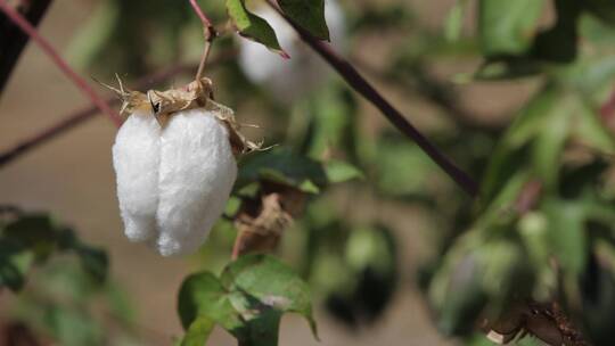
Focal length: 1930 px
(1) Give me the range from the camera to the fluffy cotton lock at <173, 178>. [cm]
Solution: 69.1 cm.
(2) camera to the dried brown husk at <181, 104> distance pls
[cm]
Solution: 69.8 cm.
(3) Does point <573, 16> appear closer to the camera than point <185, 166> in this picture?
Solution: Nope.
(4) How far is the dried brown husk at <181, 104> located from the fluffy cotton lock at <173, 178> in cm?
Solution: 2.8 cm.
(5) Depth estimate for point <197, 222>, please. [cm]
Solution: 70.1 cm.
(6) Any idea how far point <573, 16> is from point <185, 166> in cm?
Solution: 40.3 cm.
(7) How far apart are point <229, 170> and point <197, 222> in real space, point to point in cm?
Solution: 2.2 cm.
